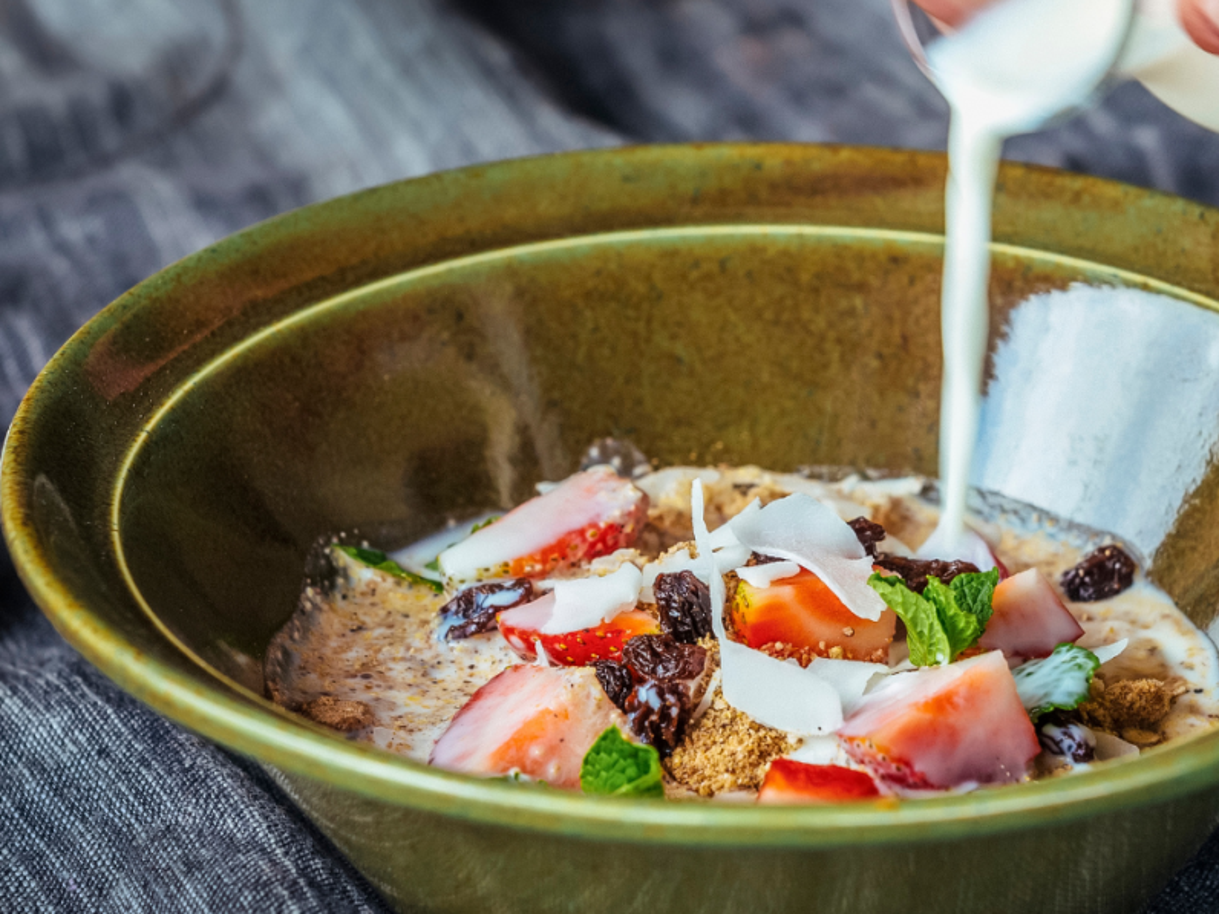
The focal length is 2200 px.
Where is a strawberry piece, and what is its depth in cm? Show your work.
Pixel: (944, 726)
Edges: (839, 735), (1028, 720)
Size in the image = √((1028 - 839)² + (735 - 720)²) = 190 px
Actual size ≈ 2.2 cm
Distance = focal length × actual size / size in the image = 2200 × 2.2 / 190 = 25.5 cm
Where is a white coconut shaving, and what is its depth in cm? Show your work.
Pixel: (755, 668)
Edges: (692, 483), (804, 734)
Size in the image = √((804 - 692)² + (734 - 483)²) = 275 px
Actual size ≈ 3.4 cm
Distance = focal length × actual size / size in the image = 2200 × 3.4 / 275 = 27.2 cm
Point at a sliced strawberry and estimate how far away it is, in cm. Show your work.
Pixel: (552, 530)
Edges: (441, 573), (647, 496)
Size in the image = √((647 - 441)² + (573 - 496)²) = 220 px
Actual size ≈ 3.2 cm
Distance = focal length × actual size / size in the image = 2200 × 3.2 / 220 = 32.0 cm
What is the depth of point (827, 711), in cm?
26.7
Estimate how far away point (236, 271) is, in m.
0.313
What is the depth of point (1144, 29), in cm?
28.9
